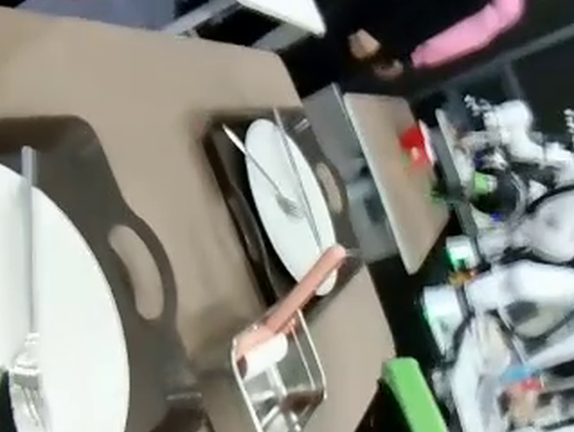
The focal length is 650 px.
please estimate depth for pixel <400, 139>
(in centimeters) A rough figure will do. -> 261 cm
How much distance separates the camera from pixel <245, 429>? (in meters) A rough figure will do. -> 0.57 m
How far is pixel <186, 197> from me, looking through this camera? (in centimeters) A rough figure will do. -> 70 cm
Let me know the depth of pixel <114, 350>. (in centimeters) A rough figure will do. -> 48 cm
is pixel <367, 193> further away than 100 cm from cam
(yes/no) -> yes
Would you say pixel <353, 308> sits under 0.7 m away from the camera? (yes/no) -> no
